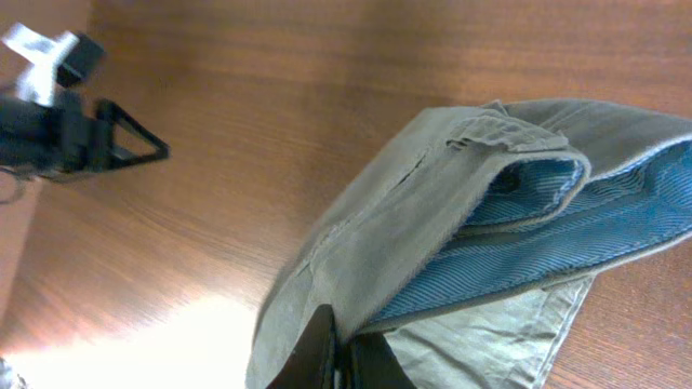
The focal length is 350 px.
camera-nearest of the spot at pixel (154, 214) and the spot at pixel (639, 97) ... spot at pixel (639, 97)
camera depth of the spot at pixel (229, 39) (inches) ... 22.6
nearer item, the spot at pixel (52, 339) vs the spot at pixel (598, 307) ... spot at pixel (598, 307)
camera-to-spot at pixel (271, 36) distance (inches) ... 21.0
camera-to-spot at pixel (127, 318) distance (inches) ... 22.8
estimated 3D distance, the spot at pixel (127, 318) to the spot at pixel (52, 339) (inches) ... 8.6
